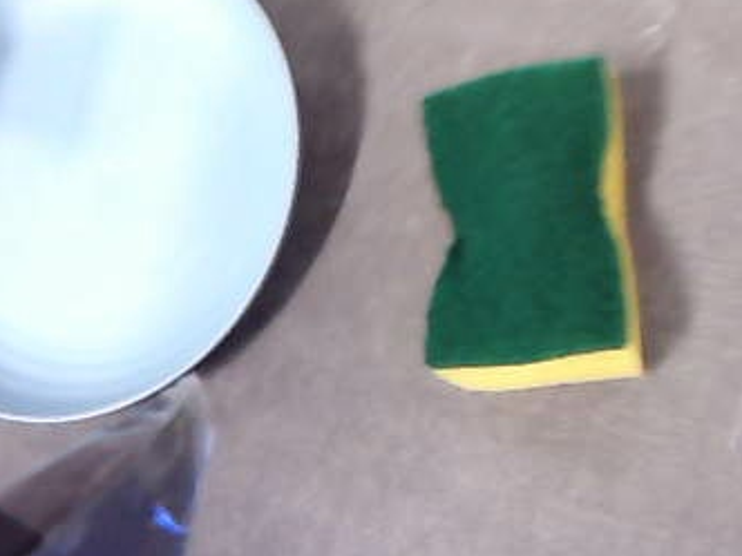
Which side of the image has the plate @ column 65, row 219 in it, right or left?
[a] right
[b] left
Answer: b
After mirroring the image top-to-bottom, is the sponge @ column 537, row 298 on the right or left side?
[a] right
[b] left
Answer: a
